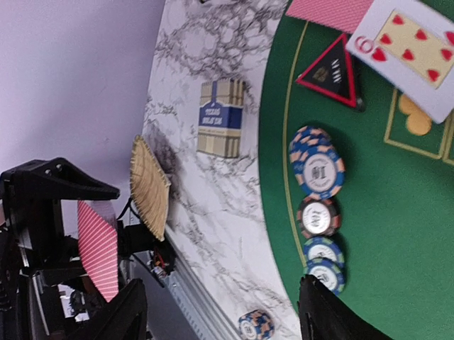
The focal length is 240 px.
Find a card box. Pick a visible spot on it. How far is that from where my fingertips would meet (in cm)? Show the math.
Where the fingertips would meet: pixel (223, 291), depth ≈ 9.4 cm
Card box: pixel (221, 117), depth ≈ 27.2 cm
Ahead = object depth − fingertip depth = 27.2 − 9.4 = 17.8 cm
Right of the fingertips ≈ 0.0 cm
Down from the fingertips ≈ -10.9 cm
Total distance = √(ahead² + right² + down²) = √(17.8² + 0.0² + (-10.9)²) = 20.9 cm
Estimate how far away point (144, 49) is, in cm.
52.5
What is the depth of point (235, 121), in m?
0.268
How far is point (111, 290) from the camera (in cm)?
13.4
